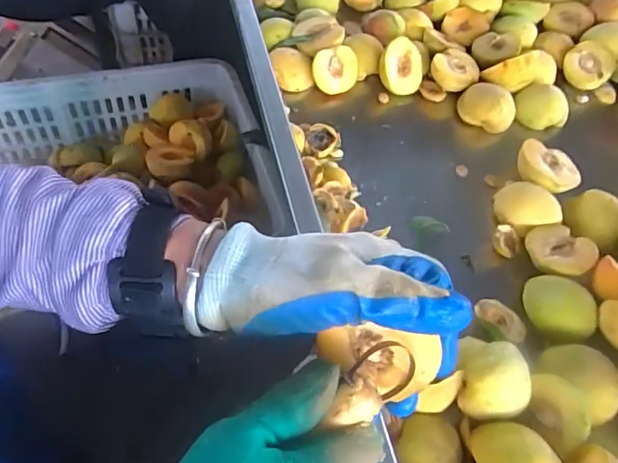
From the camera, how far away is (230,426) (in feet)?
0.712

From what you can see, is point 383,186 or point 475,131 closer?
point 383,186

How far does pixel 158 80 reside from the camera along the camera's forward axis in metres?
0.767

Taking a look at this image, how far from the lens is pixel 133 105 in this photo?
78.9cm

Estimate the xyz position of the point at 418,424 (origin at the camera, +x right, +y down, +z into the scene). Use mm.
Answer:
(75, 134, 351)

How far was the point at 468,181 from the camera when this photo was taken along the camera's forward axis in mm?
542

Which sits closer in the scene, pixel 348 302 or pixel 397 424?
pixel 348 302

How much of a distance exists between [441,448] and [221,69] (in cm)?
63.0

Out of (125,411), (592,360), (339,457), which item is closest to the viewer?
(339,457)

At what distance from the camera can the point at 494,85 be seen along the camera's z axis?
579 mm

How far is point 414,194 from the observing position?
52.0cm

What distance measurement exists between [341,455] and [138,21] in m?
1.027

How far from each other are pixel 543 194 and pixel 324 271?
360mm

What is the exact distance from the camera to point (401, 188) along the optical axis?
523 mm

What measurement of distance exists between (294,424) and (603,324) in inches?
12.31

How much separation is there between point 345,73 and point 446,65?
123 mm

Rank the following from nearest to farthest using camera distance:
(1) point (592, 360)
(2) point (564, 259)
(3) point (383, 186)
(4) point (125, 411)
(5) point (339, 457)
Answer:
1. (5) point (339, 457)
2. (4) point (125, 411)
3. (1) point (592, 360)
4. (2) point (564, 259)
5. (3) point (383, 186)

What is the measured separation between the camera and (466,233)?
1.650 feet

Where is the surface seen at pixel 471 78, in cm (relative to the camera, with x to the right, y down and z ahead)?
(19.4, -18.4, 60.9)

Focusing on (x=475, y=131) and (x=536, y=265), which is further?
(x=475, y=131)

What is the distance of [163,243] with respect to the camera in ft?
0.832

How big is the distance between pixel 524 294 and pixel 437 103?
0.865 feet

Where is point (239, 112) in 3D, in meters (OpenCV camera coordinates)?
(-0.113, -0.193, 0.808)
